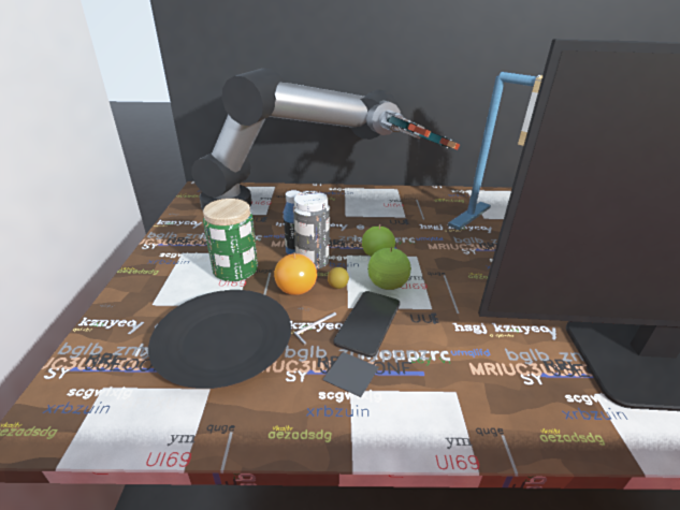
Looking at the tile located at [351, 374] and the ball located at [337, 278], what sits nearer the lens is the tile.
As for the plate located at [219, 338] and pixel [364, 197], the farther away is pixel [364, 197].
The jar located at [230, 239] and the ball located at [337, 278] sit about 200 millimeters from each other.
In this image, the depth of the jar located at [230, 239] is roughly 711 millimeters.
